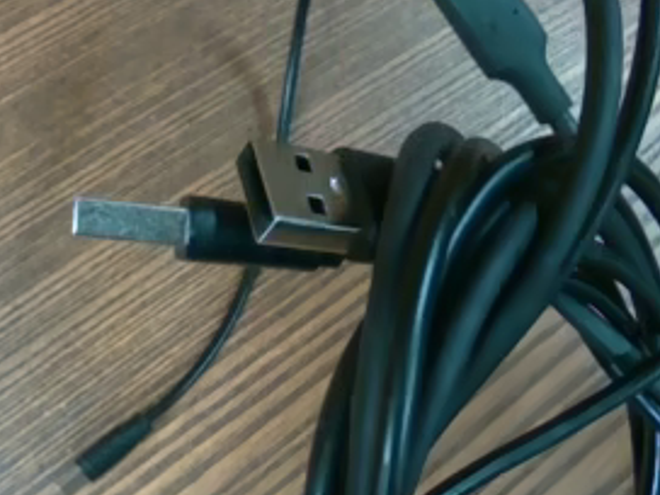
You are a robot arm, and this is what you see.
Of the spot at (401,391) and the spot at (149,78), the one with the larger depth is the spot at (149,78).
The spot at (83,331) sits 0.219 m from the camera.
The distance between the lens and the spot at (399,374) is 0.085 m.
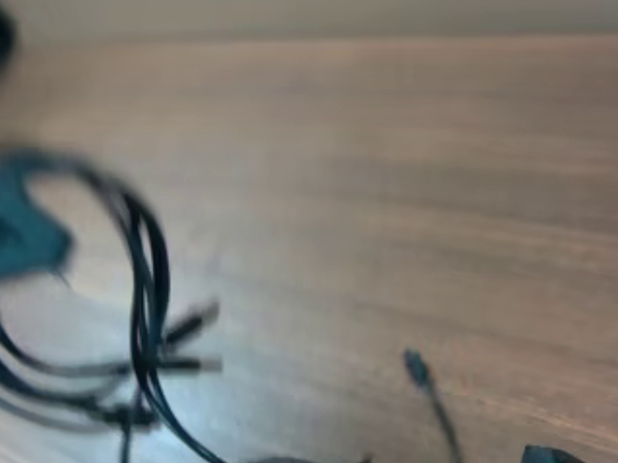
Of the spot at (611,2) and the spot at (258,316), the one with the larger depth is the spot at (611,2).
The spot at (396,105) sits 0.589 m from the camera.
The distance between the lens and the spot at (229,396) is 0.422 m.
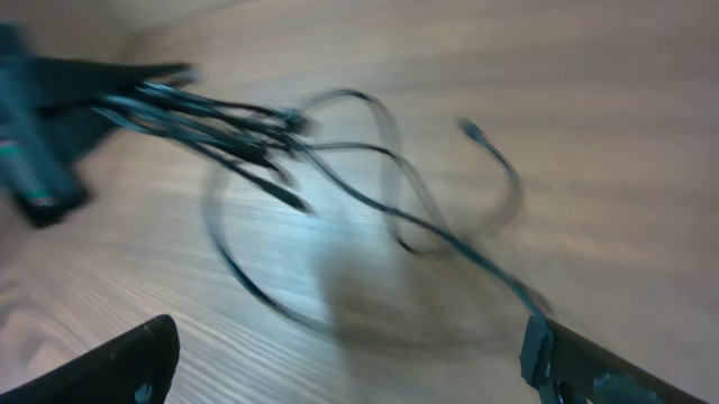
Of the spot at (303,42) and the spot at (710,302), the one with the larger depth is the spot at (303,42).
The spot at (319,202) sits 0.374 m from the camera.
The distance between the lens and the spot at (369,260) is 0.320 m.
